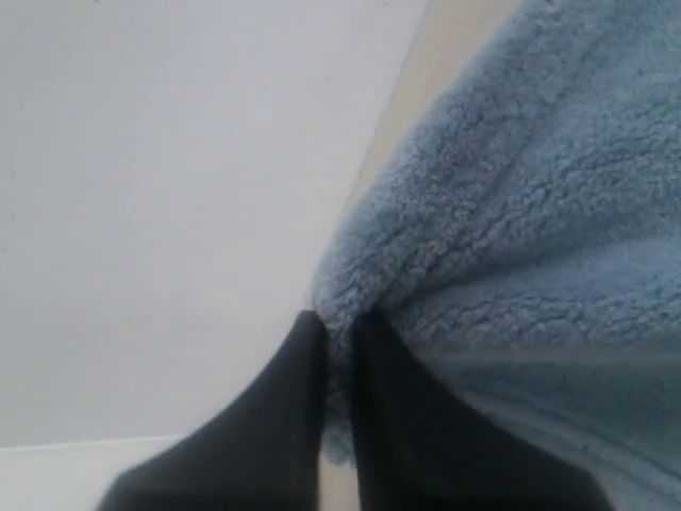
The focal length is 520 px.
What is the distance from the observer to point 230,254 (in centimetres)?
59.2

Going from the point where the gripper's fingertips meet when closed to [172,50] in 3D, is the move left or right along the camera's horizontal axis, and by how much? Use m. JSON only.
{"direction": "left", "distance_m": 0.143}

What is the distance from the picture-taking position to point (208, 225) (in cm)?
55.8

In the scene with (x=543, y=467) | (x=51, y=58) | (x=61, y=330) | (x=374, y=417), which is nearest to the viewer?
(x=543, y=467)

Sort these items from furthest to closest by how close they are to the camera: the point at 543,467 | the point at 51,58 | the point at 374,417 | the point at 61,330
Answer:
1. the point at 61,330
2. the point at 51,58
3. the point at 374,417
4. the point at 543,467

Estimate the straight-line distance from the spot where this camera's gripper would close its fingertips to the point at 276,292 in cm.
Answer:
54.2

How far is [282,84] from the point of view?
508 millimetres

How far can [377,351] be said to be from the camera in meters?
0.09

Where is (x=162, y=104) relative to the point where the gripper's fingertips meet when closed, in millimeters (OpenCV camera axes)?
(-159, -145, 351)

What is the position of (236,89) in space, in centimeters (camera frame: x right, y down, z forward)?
(-9.5, -13.3, 49.2)

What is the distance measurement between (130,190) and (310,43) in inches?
8.67

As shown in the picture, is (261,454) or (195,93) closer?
(261,454)

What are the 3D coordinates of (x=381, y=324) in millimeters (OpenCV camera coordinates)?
(9, 19, 107)

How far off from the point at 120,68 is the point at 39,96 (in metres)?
0.07

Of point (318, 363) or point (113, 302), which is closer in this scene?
point (318, 363)

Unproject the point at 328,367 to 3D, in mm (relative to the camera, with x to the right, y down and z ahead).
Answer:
(-2, 28, 106)

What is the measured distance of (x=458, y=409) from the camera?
0.246 ft

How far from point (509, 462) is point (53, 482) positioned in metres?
0.70

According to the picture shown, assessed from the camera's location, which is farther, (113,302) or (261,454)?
(113,302)

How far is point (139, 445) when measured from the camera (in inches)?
26.98

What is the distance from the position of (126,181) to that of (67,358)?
221 millimetres

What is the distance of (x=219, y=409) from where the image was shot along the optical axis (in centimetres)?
72.3

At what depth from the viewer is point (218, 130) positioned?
506mm

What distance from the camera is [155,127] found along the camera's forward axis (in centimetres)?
47.8

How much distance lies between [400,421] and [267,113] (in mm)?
476

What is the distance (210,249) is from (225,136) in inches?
5.21

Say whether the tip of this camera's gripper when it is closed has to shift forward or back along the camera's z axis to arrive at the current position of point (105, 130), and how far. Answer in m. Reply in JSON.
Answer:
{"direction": "forward", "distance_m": 0.342}
